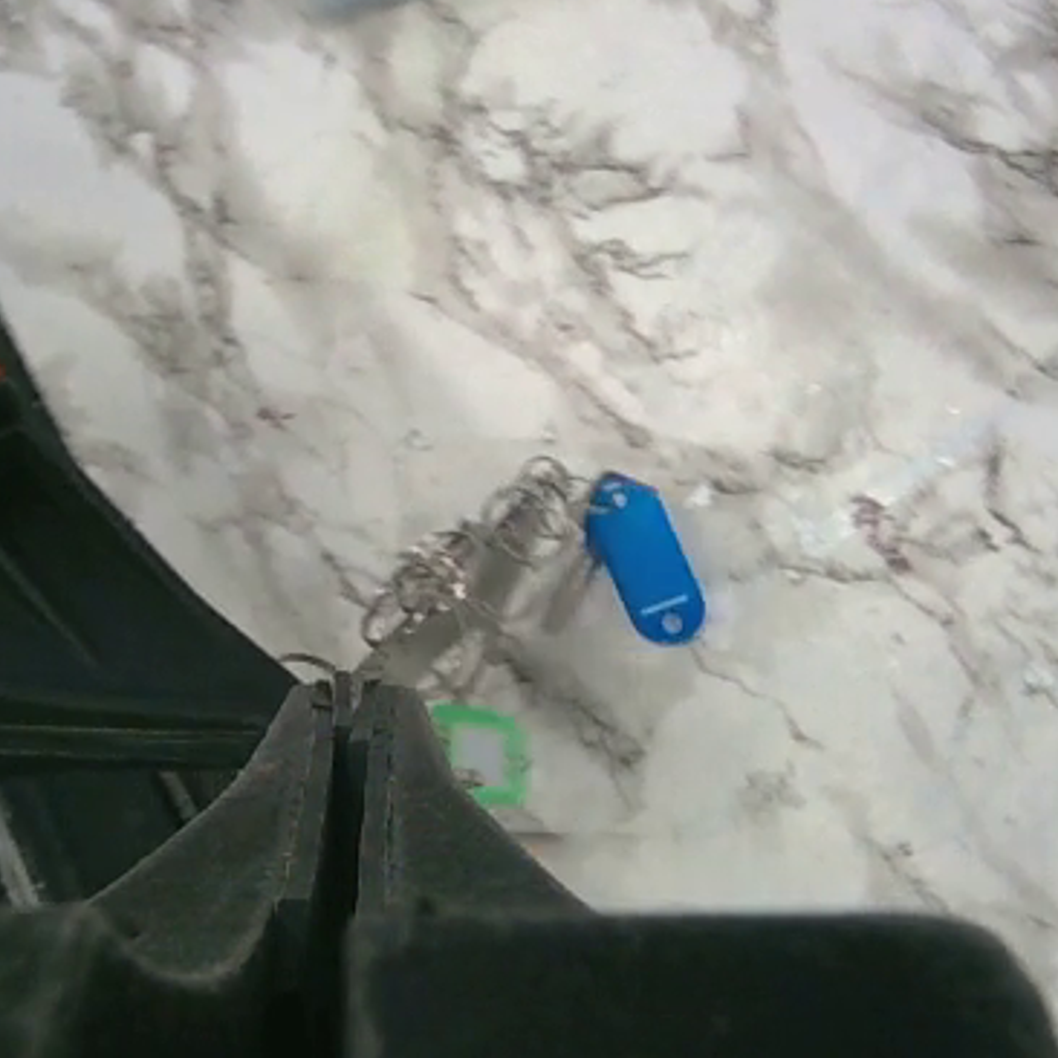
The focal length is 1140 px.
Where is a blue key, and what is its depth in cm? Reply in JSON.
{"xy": [631, 539], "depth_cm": 32.3}
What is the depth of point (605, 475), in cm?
34.3
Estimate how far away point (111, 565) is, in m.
0.219
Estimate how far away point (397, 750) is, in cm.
11.3
